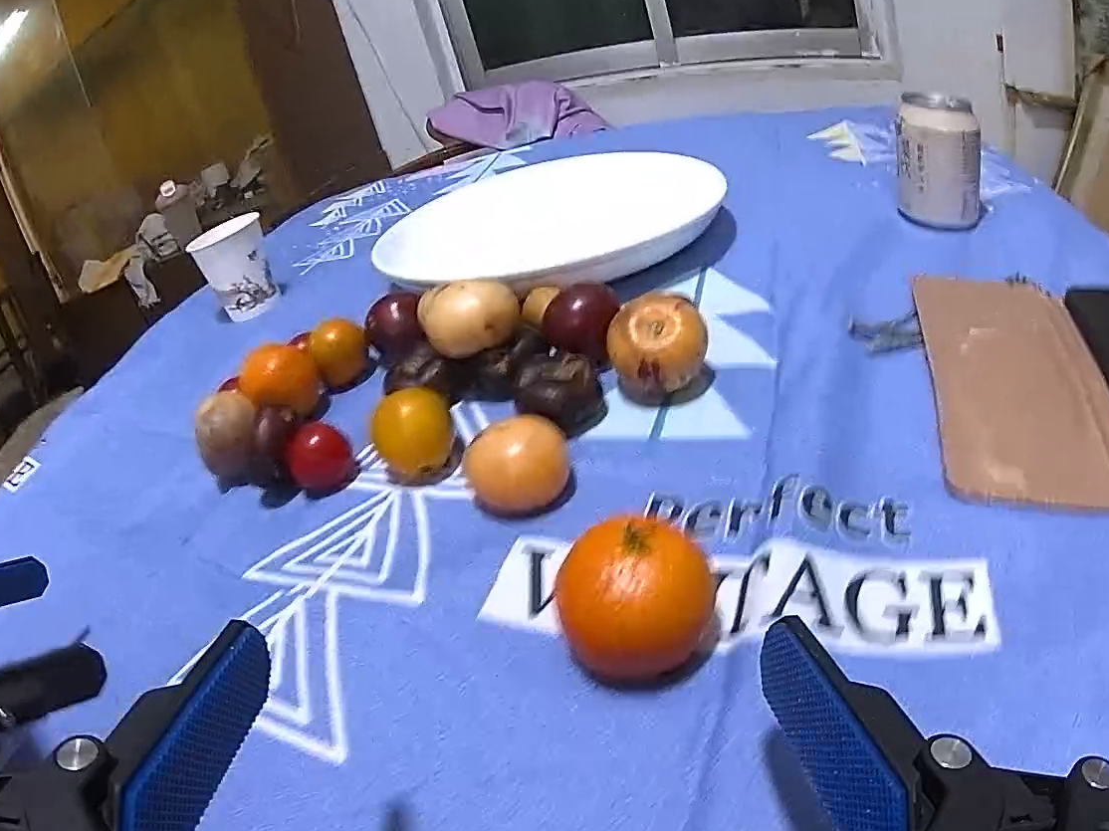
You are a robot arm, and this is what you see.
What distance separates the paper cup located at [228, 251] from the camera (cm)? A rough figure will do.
It's about 46 cm away.
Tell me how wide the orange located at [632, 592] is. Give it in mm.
Somewhere near 43 mm.
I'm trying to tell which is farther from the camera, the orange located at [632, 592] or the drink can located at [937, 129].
I'd go with the drink can.
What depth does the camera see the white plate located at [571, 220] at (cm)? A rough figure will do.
45 cm or so.
